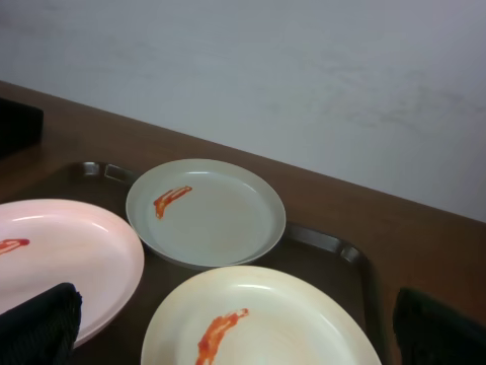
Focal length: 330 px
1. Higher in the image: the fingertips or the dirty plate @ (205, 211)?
the dirty plate @ (205, 211)
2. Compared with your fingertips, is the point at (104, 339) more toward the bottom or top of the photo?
bottom
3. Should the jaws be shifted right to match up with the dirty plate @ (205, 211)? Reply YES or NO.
NO
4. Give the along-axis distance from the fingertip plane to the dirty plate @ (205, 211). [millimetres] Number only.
292
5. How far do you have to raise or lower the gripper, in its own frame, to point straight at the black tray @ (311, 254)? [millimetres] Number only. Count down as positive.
177
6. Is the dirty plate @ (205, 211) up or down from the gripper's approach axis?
down
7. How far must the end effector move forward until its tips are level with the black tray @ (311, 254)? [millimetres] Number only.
256
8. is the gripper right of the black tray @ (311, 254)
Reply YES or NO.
NO
